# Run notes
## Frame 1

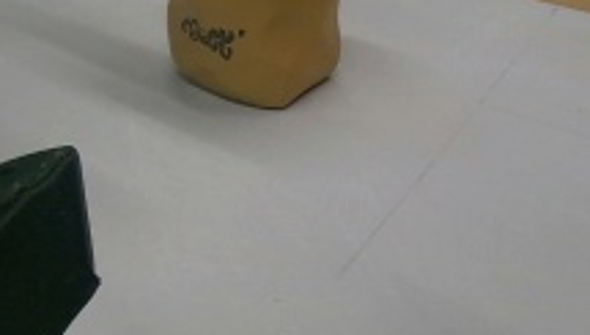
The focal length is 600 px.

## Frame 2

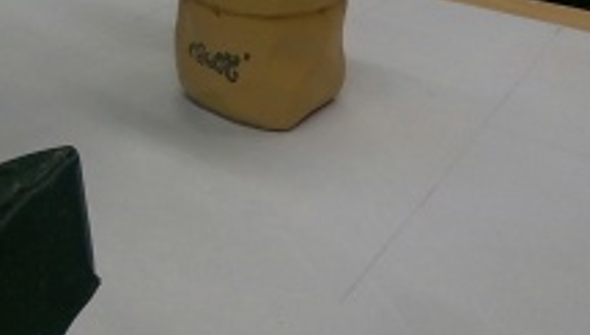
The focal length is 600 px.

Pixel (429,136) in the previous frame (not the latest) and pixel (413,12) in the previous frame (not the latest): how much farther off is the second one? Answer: 11.2 cm
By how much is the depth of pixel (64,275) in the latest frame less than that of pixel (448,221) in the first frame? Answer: 13.8 cm
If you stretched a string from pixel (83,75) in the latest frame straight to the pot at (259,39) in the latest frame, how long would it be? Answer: 12.7 cm
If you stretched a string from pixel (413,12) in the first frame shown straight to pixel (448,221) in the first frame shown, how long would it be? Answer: 19.8 cm
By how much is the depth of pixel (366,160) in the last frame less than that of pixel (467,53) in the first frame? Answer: 6.3 cm
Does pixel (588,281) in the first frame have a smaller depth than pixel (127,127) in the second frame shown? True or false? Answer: True
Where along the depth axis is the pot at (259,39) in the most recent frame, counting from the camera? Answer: 25.7 cm
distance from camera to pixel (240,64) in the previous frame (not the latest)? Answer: 26.8 cm
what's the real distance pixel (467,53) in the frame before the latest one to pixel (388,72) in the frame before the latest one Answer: 5.3 cm
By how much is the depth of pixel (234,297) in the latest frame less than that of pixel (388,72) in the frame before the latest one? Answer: 11.0 cm
